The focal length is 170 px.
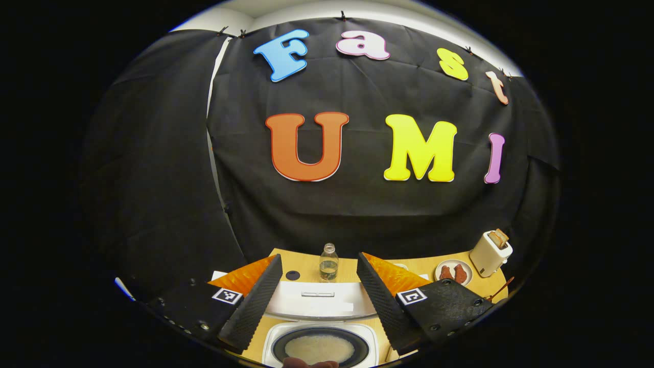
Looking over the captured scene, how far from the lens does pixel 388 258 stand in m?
0.692

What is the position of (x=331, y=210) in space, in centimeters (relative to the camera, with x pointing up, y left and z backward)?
(-11.0, -2.5, -64.4)

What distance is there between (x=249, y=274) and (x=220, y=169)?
0.697 metres

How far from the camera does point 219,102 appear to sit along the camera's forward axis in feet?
1.760

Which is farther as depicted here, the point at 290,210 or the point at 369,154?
the point at 290,210

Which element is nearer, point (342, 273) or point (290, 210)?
point (342, 273)

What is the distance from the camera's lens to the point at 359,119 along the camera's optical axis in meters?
0.555

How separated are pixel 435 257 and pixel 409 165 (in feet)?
1.548

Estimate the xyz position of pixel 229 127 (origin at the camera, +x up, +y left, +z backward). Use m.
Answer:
(0.289, 0.419, -0.577)

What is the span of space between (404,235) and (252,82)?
3.422 feet

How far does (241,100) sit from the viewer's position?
1.803 feet

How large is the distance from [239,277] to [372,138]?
606 mm

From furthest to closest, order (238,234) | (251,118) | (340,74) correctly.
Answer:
(238,234)
(251,118)
(340,74)

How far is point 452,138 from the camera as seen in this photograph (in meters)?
0.500

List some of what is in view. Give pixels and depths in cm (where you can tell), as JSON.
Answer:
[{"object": "table", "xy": [306, 266], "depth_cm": 55.2}, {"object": "plate", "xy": [451, 266], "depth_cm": 43.4}, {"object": "water bottle", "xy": [328, 263]}, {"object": "toaster", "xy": [490, 253]}, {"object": "rice cooker", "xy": [320, 327]}]

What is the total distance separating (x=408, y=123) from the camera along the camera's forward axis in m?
0.532

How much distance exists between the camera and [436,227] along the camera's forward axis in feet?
1.995

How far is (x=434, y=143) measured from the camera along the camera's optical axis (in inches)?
20.88
